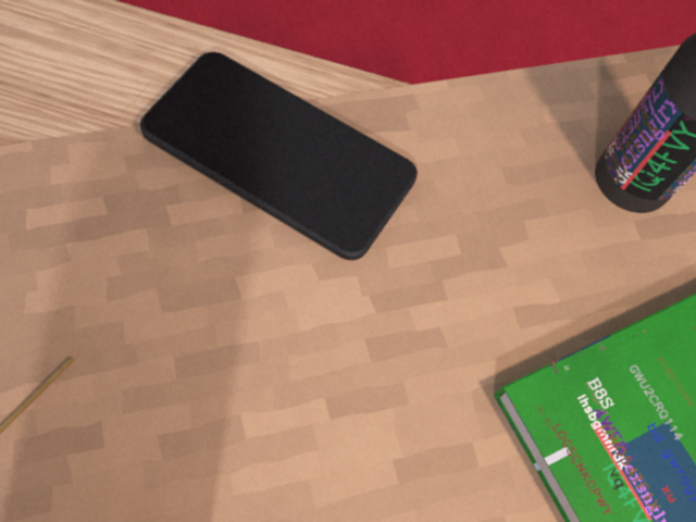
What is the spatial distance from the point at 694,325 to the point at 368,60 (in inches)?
43.83

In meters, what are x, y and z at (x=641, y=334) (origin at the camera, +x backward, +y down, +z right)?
(-0.367, 0.037, 0.146)

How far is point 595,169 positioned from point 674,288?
81 millimetres

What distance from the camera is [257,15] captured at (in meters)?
1.42

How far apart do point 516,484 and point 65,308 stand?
23.5 centimetres

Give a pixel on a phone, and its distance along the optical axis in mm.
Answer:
(281, 153), 404 mm

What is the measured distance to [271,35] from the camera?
1.40 meters

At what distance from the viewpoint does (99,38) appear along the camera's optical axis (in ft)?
1.44

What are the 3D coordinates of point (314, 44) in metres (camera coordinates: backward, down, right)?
(-1.401, -0.415, -0.064)

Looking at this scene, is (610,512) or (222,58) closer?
(610,512)

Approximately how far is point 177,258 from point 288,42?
43.21 inches

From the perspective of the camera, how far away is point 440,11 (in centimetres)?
146.5

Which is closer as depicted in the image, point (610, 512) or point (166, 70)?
point (610, 512)

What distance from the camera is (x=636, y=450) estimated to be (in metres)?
0.34

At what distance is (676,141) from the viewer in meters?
0.36

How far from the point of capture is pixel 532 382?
0.35 meters

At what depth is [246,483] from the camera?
13.25 inches
